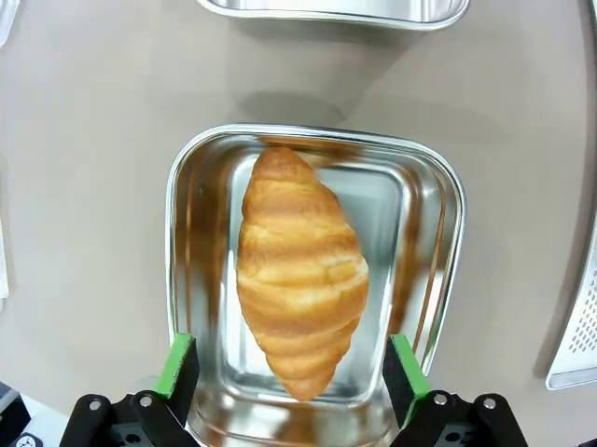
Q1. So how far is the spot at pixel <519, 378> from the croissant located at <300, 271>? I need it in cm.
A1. 21.1 cm

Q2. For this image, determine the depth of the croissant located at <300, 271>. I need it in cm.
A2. 15.6 cm

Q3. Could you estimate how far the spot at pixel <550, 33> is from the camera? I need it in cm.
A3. 14.6 cm

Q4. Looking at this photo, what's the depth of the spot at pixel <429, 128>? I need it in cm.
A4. 17.3 cm

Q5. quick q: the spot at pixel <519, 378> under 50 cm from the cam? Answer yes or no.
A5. yes

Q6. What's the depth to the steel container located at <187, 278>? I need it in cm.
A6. 16.1 cm

